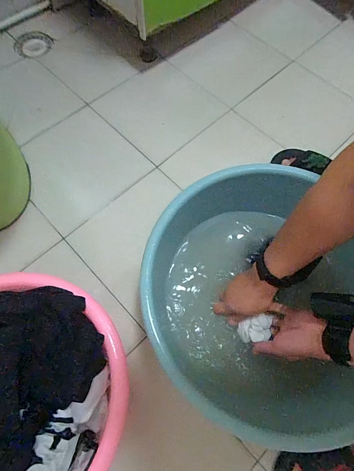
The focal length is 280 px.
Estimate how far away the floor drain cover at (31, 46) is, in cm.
95.0
